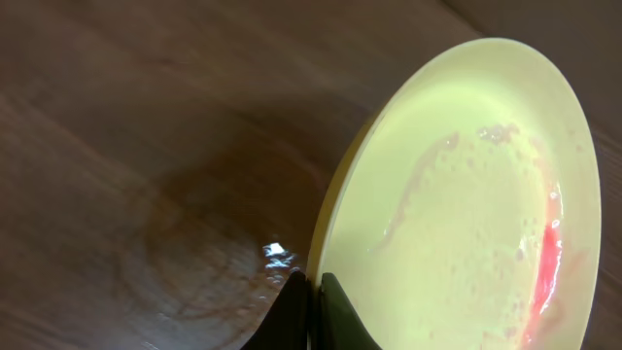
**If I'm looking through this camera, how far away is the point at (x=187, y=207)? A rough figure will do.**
13 inches

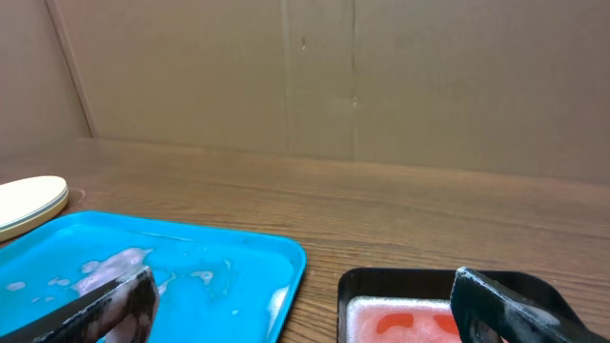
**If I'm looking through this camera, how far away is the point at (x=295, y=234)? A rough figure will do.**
17 inches

